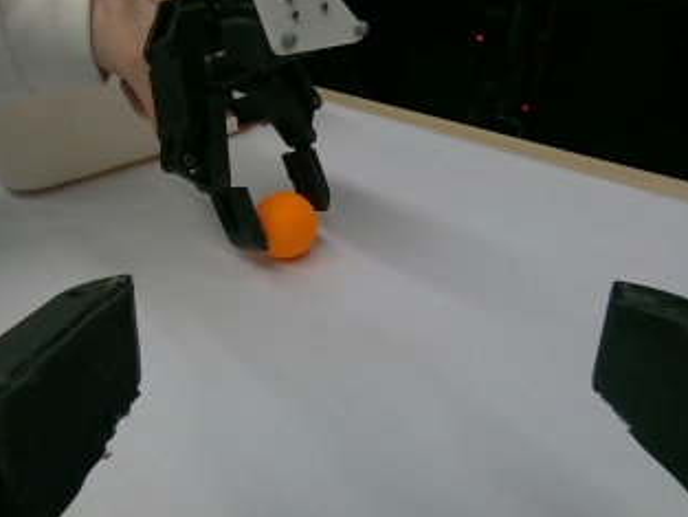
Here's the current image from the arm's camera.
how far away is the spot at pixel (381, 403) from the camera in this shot 20.8cm
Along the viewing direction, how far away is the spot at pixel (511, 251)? 30.7cm
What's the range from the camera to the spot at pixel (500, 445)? 19.1cm
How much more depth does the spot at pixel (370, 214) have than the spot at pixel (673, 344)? 27.2cm
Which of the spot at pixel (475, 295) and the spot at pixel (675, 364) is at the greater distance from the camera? The spot at pixel (475, 295)
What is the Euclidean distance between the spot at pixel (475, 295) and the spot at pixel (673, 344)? 19.5cm
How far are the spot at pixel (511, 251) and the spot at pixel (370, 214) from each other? 10.0cm
